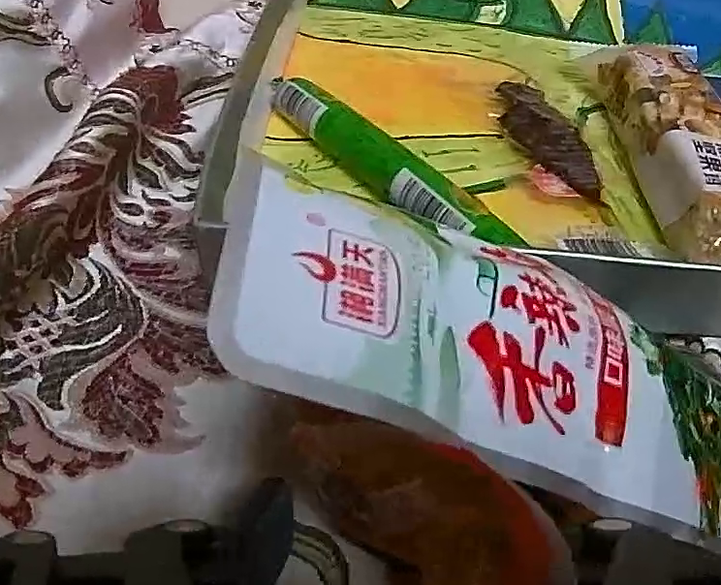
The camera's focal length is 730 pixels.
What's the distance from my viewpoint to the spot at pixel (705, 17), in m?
about 0.362 m
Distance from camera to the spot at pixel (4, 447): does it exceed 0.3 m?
no
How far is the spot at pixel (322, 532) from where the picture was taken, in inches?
about 6.5 in
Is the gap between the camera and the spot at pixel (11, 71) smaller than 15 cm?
no
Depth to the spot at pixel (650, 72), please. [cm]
about 27.2 cm
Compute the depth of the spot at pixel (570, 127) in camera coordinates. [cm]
about 27.8 cm
